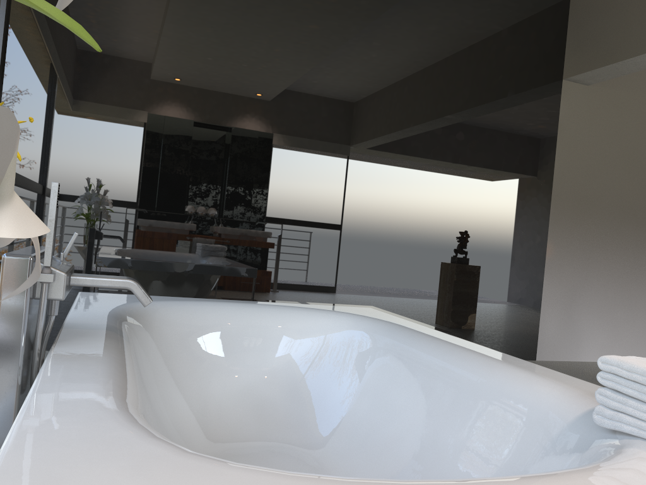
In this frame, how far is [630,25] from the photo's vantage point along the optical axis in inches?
158

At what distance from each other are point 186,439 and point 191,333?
426 millimetres

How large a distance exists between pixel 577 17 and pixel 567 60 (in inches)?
13.2

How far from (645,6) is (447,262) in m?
2.25

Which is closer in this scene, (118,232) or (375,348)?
(375,348)

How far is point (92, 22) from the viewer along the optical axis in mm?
3348

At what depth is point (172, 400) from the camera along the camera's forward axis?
6.58ft

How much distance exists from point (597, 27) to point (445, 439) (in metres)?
3.88

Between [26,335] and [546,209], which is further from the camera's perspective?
[546,209]

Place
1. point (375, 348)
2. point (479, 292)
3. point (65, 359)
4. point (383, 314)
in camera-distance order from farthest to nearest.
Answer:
point (479, 292) → point (383, 314) → point (375, 348) → point (65, 359)

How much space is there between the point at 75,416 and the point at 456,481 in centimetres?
57

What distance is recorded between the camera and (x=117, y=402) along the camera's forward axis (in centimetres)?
95

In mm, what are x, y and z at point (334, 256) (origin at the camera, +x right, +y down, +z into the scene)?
(78, 139, 3933)

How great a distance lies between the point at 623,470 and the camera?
0.85m

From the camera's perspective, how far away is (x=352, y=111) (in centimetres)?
395

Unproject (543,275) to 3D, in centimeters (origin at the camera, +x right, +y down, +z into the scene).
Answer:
(181, 32, 458)

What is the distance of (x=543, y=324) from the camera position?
4595mm

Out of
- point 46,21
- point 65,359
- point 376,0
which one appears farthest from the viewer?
point 376,0

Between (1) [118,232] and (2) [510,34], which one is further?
(2) [510,34]

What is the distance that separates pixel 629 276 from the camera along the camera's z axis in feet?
16.1

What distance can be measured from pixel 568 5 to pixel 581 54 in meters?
0.48

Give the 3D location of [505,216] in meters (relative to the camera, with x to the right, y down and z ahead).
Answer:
(1.44, -0.16, 4.43)

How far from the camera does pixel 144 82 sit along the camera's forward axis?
11.4 feet
